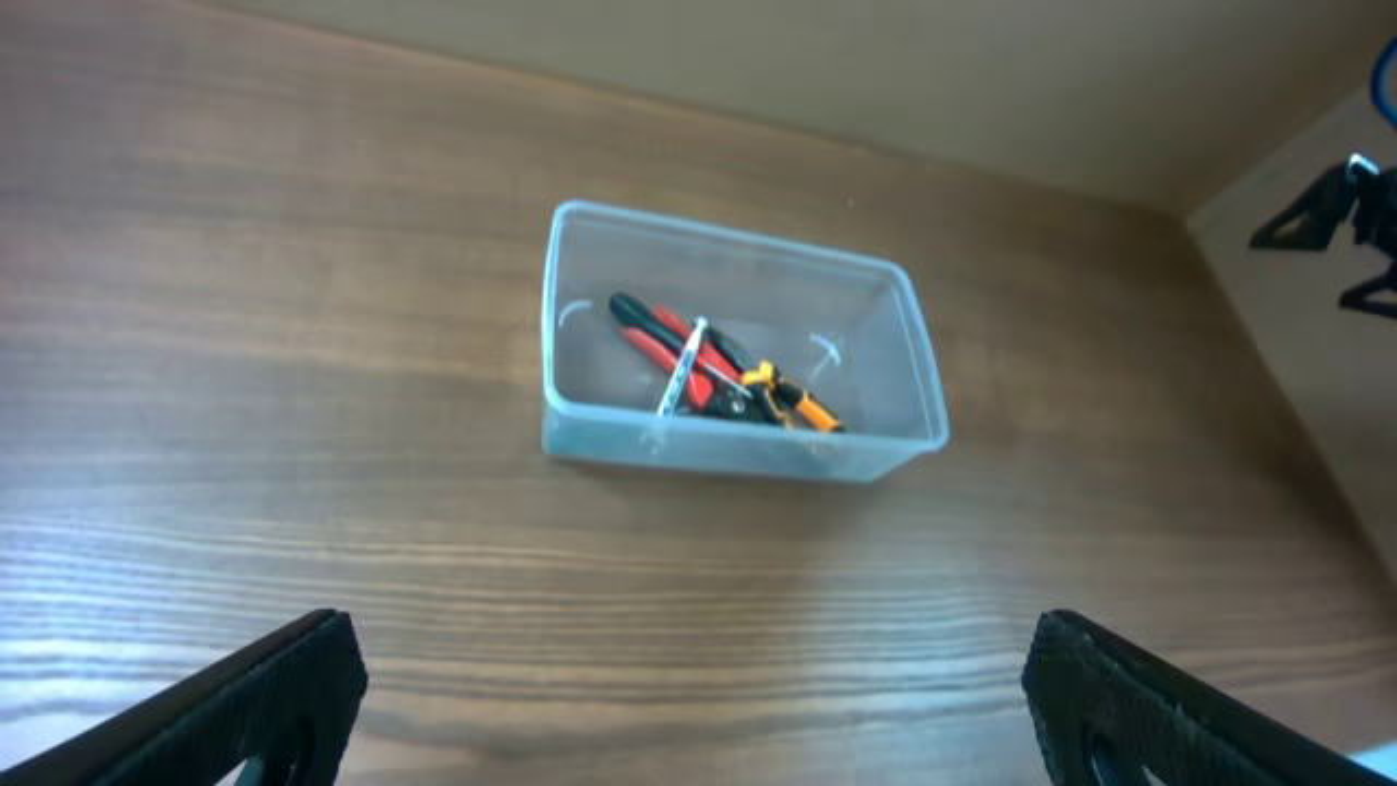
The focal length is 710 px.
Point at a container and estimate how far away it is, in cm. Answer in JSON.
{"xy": [817, 306], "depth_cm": 65.8}
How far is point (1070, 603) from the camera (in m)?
0.625
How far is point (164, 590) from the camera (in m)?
0.414
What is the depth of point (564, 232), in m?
0.545
